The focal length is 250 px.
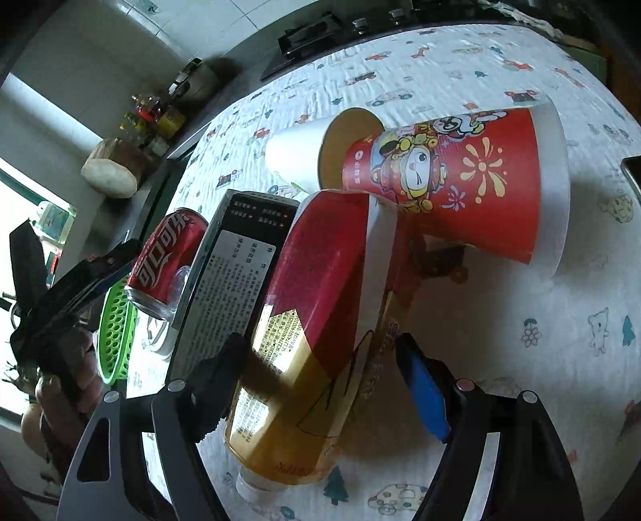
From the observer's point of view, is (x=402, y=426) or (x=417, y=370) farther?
(x=402, y=426)

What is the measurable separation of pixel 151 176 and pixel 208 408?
98.1cm

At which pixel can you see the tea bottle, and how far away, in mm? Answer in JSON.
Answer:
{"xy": [309, 321], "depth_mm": 93}

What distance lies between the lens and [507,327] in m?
0.105

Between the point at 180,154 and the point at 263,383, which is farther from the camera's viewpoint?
the point at 180,154

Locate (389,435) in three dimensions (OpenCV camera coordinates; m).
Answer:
(0.040, 0.094, 0.116)

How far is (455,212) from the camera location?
8.9 centimetres

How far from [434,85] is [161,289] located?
0.347 m

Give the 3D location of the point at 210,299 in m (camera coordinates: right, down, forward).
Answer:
(-0.060, 0.014, 0.126)

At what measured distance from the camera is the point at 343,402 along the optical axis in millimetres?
90

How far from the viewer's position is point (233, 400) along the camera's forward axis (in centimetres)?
10.0

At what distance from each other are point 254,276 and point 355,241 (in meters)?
0.061

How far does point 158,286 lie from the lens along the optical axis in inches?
7.37

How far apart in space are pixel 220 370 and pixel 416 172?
0.116 meters

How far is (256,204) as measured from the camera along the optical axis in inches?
5.22

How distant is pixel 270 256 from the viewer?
12.9cm

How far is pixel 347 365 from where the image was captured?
0.294 ft

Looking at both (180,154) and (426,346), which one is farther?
(180,154)
